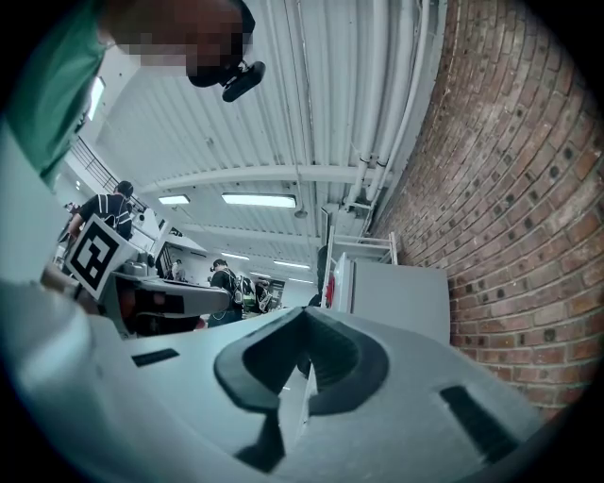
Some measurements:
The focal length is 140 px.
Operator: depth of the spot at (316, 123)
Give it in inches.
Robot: 51.0
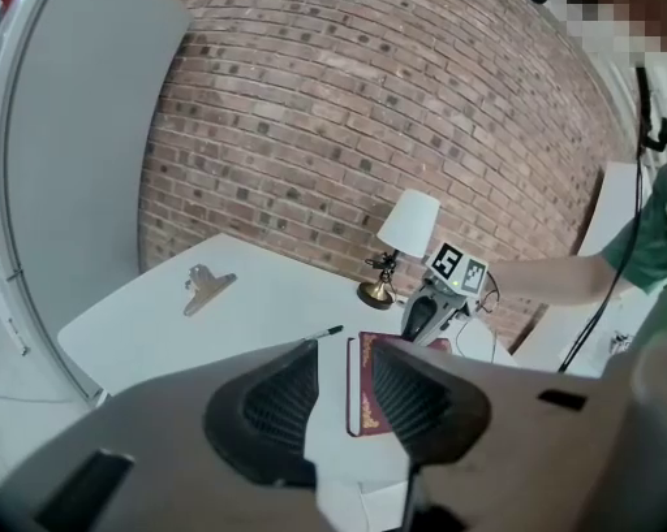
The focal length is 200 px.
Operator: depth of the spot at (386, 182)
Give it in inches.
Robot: 24.1
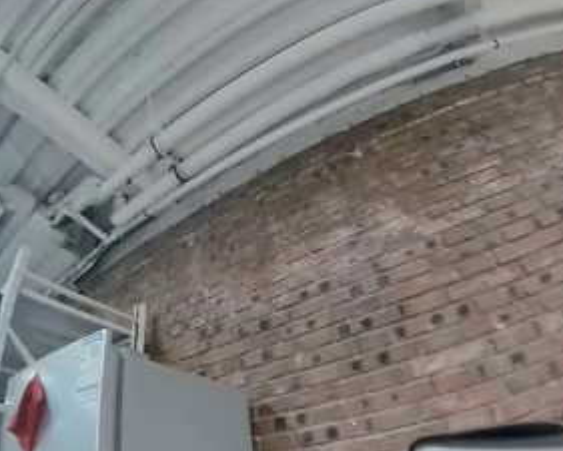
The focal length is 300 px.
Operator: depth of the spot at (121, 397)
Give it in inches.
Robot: 17.4
